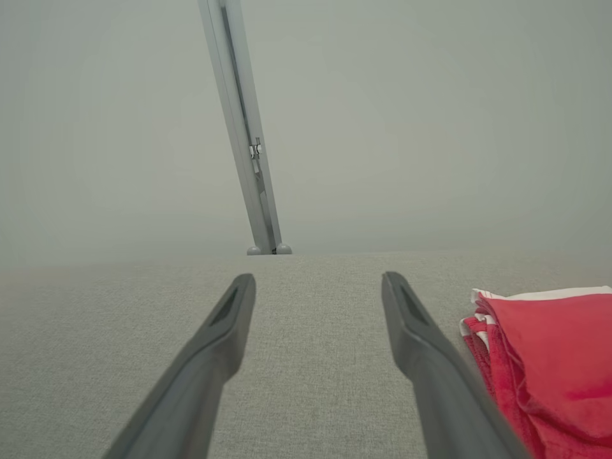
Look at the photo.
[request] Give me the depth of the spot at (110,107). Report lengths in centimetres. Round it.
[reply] 72 centimetres
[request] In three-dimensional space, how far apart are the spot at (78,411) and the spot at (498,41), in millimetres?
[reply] 762 millimetres
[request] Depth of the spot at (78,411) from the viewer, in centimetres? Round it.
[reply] 25 centimetres
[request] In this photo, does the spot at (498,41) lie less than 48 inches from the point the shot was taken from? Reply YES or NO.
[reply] YES
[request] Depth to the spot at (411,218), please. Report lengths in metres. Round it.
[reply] 0.71 metres
